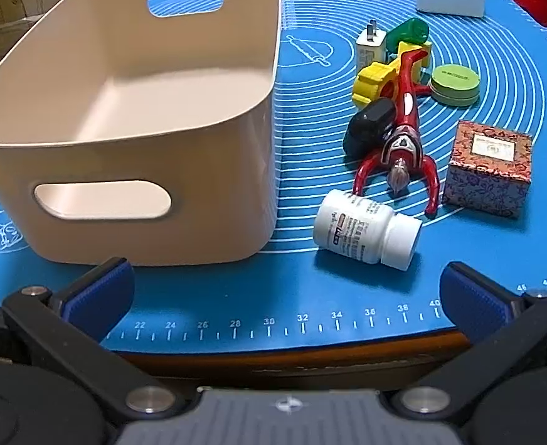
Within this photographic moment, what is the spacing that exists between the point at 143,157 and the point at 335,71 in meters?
0.289

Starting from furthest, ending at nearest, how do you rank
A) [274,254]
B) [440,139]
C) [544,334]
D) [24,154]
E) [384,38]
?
[384,38]
[440,139]
[274,254]
[24,154]
[544,334]

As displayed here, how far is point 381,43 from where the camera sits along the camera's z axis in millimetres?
398

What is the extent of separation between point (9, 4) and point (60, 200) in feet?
2.766

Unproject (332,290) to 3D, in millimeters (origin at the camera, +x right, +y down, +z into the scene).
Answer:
(35, 41, 278)

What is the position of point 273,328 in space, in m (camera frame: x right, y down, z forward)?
(0.000, 0.061, 0.264)

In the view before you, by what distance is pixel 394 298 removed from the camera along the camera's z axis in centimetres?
26.9

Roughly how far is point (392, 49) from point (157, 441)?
429 mm

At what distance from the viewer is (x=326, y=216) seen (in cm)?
27.4

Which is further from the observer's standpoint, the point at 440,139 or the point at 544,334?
the point at 440,139

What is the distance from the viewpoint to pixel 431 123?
14.82 inches

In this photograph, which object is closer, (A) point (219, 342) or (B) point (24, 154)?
(B) point (24, 154)

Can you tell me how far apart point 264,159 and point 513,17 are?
0.479 m

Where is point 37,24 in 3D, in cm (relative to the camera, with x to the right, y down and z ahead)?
(-19.7, -15.4, 32.4)

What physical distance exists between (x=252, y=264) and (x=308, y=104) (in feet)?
0.595

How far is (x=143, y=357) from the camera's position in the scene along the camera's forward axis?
259 mm

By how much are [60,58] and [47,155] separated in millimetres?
202

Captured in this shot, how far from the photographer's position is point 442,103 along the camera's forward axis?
39.4cm

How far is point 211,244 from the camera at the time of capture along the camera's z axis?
0.272 meters

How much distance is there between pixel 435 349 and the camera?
0.252 metres

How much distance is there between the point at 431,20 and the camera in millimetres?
519

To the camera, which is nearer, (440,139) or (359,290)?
(359,290)

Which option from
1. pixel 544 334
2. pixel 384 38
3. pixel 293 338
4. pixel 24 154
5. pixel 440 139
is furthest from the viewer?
pixel 384 38
